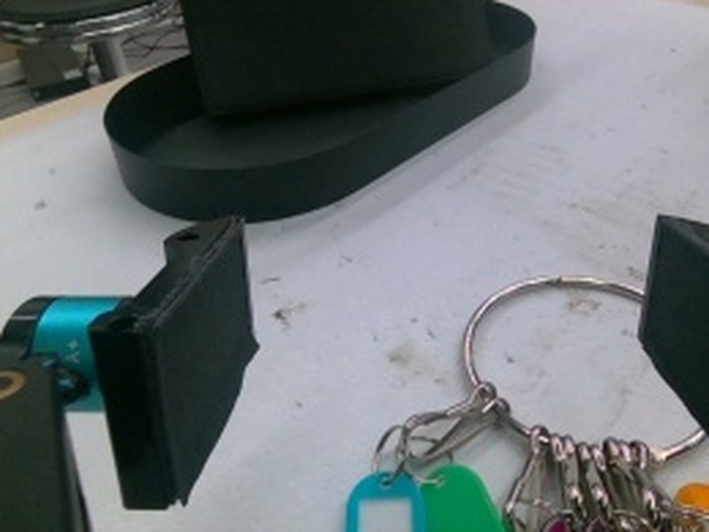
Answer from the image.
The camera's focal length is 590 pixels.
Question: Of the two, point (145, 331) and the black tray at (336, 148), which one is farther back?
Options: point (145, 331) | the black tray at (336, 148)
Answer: the black tray at (336, 148)

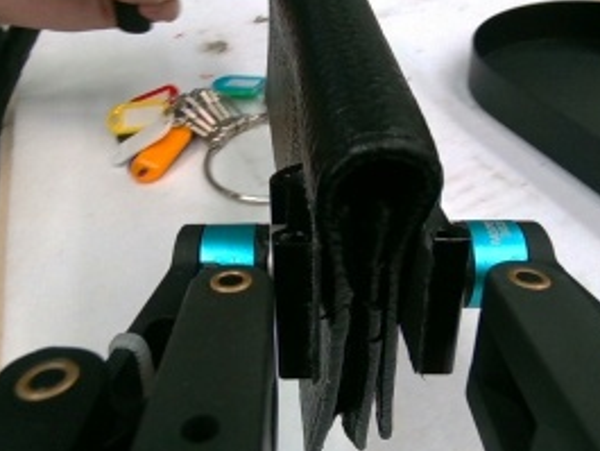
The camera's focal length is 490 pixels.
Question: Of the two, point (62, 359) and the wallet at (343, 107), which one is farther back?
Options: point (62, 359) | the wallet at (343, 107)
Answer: the wallet at (343, 107)

